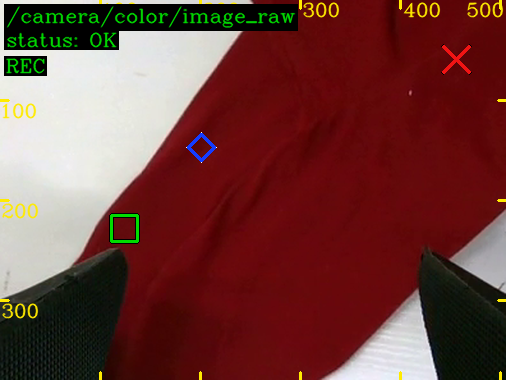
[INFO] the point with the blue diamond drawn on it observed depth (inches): 15
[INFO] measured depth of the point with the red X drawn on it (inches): 11
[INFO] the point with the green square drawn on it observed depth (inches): 16
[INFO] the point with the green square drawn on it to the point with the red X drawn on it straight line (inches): 11
